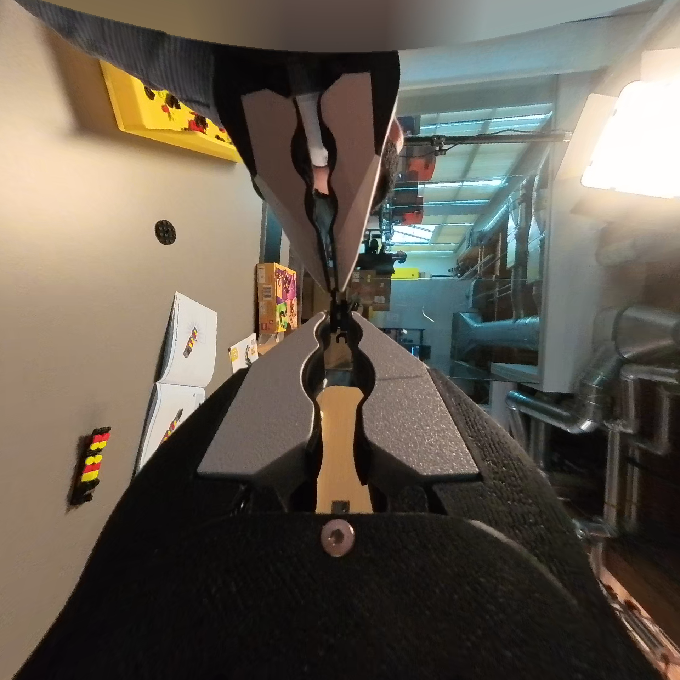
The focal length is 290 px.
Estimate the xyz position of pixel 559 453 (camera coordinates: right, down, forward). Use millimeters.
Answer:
(2514, 1296, 3269)

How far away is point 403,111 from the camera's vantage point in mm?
3059

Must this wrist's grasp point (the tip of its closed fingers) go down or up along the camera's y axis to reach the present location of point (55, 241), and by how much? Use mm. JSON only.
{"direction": "up", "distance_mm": 79}

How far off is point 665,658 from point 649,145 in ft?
10.207

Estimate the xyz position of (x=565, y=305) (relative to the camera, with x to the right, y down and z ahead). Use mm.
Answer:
(2067, -320, 2620)

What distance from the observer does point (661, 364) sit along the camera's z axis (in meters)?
2.079

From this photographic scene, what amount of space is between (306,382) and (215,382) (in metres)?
0.487

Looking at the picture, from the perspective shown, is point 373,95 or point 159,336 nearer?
point 373,95

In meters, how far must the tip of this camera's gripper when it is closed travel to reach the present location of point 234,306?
0.472

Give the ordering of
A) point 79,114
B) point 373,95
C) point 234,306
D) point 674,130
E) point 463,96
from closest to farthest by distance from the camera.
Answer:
point 373,95 → point 79,114 → point 234,306 → point 674,130 → point 463,96

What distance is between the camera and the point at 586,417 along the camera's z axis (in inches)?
94.98

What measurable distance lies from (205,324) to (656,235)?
2902 mm

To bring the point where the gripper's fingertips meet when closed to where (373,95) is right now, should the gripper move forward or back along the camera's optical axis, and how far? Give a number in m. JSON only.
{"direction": "back", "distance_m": 0.021}

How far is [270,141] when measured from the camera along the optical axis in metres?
0.135

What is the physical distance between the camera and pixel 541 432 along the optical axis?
316.5cm

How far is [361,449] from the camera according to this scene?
7.4 centimetres

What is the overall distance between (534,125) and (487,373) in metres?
3.391

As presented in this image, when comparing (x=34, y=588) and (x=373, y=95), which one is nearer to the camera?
(x=373, y=95)

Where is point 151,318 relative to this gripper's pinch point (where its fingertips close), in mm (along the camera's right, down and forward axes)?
(-251, -15, 226)

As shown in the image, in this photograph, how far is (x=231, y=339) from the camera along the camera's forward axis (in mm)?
567

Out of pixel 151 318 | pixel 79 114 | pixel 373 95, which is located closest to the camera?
pixel 373 95

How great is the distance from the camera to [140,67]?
19.1cm

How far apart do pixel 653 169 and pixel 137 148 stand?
103.4cm

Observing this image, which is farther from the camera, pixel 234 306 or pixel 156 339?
pixel 234 306

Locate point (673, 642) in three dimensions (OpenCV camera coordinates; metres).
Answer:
(2.125, 1.924, 1.816)

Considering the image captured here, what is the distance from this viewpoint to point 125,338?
0.345m

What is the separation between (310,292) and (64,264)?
2893mm
